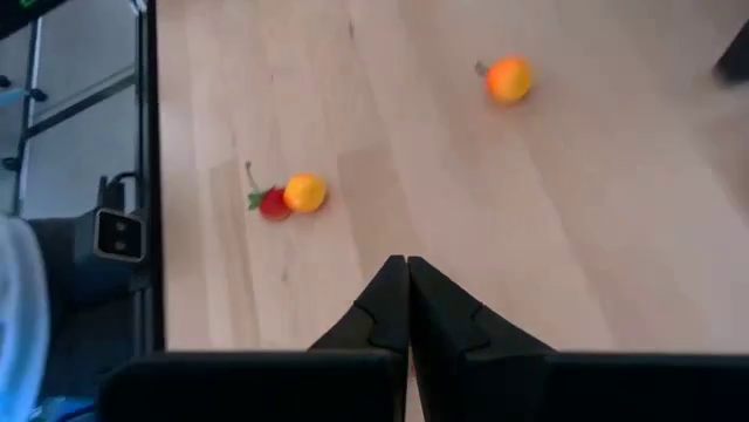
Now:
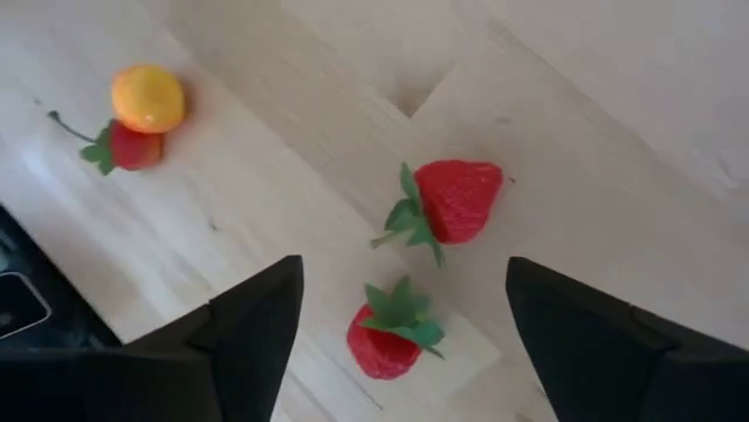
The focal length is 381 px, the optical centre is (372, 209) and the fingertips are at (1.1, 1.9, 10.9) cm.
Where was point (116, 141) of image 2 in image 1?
[270, 198]
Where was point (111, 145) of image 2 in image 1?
[265, 198]
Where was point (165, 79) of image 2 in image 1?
[319, 187]
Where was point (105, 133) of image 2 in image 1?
[267, 191]
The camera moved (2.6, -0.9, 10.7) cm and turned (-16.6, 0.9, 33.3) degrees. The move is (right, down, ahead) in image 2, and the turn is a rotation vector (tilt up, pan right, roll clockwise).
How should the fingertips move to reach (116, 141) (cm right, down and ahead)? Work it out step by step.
Same point in image 1: (270, 198)
Lens distortion: small
Corrected for the turn = (270, 198) rotated by (16.6, -0.9, -33.3) degrees = (240, 153)
Parallax in x = 240 - 116 = 124 px
Pixels from centre = 240 - 372 = -132 px
Depth = (focal length · move right - pixels from centre · move ahead) / parallax = (381 · 2.6 - (-132) · 10.7) / 124 = (990.6 - (-1412.4)) / 124 = 2403 / 124 = 19.4 cm
Right of the camera ≈ -13.2 cm
Down from the camera ≈ -3.5 cm
Offset = (right, down, depth) - fingertips = (-13.2, -3.5, 19.4) - (1.1, 1.9, 10.9) = (-14.3, -5.4, 8.5) cm
Between the fingers? no
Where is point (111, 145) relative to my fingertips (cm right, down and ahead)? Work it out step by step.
Same point in image 1: (265, 198)
Lens distortion: small
Corrected for the turn = (265, 198) rotated by (16.6, -0.9, -33.3) degrees = (236, 156)
Parallax in x = 236 - 111 = 125 px
Pixels from centre = 236 - 372 = -136 px
Depth = (focal length · move right - pixels from centre · move ahead) / parallax = (381 · 2.6 - (-136) · 10.7) / 125 = (990.6 - (-1455.2)) / 125 = 2445.8 / 125 = 19.6 cm
Right of the camera ≈ -13.6 cm
Down from the camera ≈ -3.3 cm
Offset = (right, down, depth) - fingertips = (-13.6, -3.3, 19.6) - (1.1, 1.9, 10.9) = (-14.7, -5.2, 8.7) cm
Between the fingers? no
